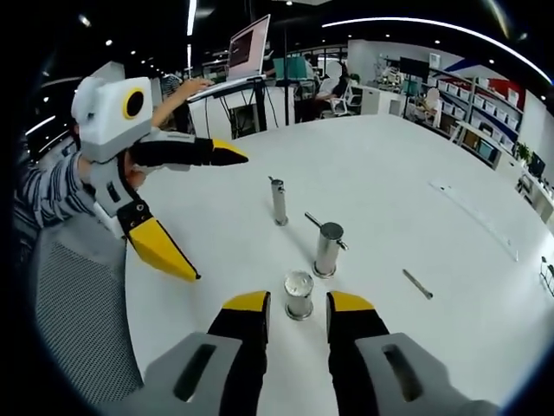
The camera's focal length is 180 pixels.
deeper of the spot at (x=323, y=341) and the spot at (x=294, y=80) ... The spot at (x=294, y=80).
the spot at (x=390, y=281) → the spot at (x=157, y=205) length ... 0.389m.
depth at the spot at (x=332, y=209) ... 0.258m.
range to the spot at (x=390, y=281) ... 0.170m.
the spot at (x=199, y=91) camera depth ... 0.393m.
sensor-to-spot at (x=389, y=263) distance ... 0.187m.
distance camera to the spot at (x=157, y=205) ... 0.282m.
